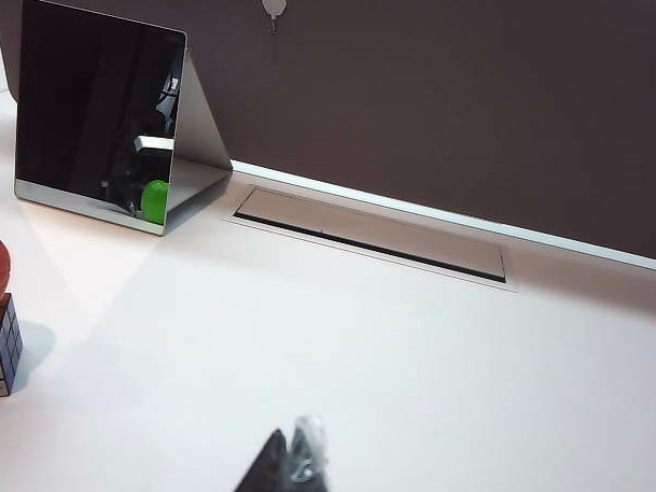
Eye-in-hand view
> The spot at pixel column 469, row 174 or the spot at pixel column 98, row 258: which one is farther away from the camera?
spot at pixel column 469, row 174
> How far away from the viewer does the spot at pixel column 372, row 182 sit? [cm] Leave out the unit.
74.7
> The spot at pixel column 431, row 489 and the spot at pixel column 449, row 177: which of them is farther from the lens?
spot at pixel column 449, row 177
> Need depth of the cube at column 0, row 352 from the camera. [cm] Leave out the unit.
36.4
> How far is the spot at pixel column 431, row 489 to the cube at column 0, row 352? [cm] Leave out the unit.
33.6
